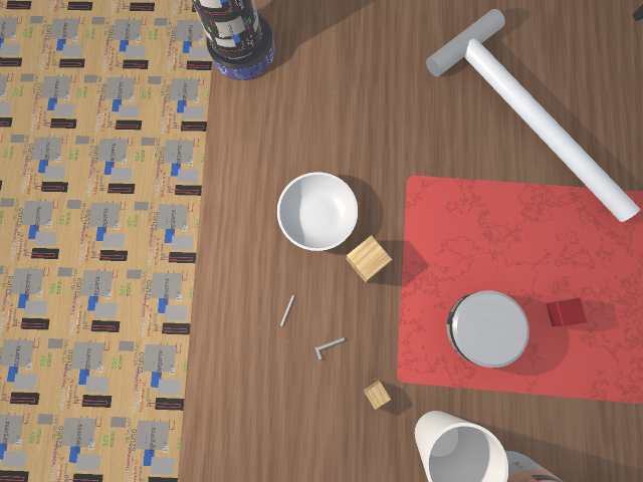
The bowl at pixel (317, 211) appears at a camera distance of 56 cm.
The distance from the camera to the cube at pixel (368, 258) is 52 cm.
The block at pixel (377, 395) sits 50 cm from the camera.
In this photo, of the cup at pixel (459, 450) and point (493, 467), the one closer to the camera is point (493, 467).
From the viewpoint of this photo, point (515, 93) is 56 cm away.
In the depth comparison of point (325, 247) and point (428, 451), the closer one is point (428, 451).
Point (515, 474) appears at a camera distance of 44 cm.
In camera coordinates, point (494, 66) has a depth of 57 cm.
